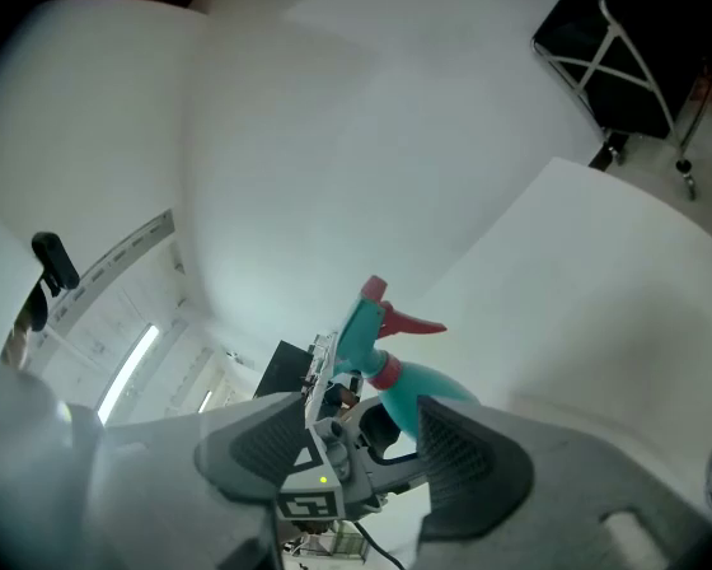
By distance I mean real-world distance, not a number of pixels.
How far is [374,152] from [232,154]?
0.887m

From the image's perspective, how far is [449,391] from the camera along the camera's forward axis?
17.3cm

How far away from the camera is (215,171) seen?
1062 mm

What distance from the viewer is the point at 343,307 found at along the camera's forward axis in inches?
66.46

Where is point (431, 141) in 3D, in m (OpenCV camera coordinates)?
(0.362, -0.702, 0.793)

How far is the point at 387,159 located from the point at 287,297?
4.569 ft

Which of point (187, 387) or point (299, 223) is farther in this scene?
point (187, 387)

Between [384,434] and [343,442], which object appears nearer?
[343,442]

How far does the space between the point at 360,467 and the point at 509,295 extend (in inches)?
12.86

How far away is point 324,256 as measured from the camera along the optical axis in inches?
54.13

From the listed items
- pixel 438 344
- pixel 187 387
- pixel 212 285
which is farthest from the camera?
pixel 187 387

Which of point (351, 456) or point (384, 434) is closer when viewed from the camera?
point (351, 456)

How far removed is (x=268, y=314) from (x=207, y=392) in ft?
12.519

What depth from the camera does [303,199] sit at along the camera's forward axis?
112.5cm

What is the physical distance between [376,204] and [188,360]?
4.146m

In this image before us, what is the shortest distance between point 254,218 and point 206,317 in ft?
6.524

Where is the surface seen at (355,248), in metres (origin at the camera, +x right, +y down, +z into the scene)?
(-0.004, -0.244, 1.288)

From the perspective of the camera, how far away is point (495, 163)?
2.524ft

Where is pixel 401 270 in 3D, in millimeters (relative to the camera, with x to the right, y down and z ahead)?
(315, -104, 1325)

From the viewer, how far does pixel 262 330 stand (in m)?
2.286

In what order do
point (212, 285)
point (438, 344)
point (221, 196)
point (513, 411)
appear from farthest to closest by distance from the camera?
point (212, 285)
point (221, 196)
point (438, 344)
point (513, 411)

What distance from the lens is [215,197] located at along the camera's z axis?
1.200 m

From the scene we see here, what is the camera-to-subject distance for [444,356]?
35.1cm
